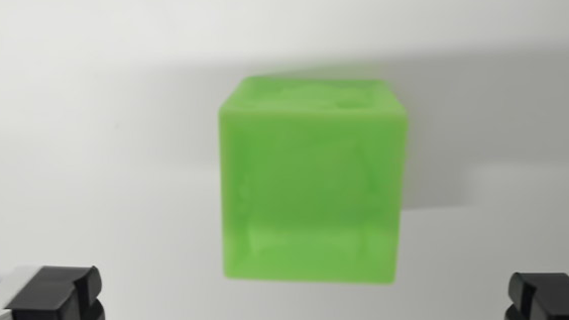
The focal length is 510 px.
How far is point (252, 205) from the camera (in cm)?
15.5
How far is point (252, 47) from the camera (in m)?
0.185
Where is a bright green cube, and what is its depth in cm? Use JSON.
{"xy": [313, 149], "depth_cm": 14.9}
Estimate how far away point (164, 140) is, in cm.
19.5
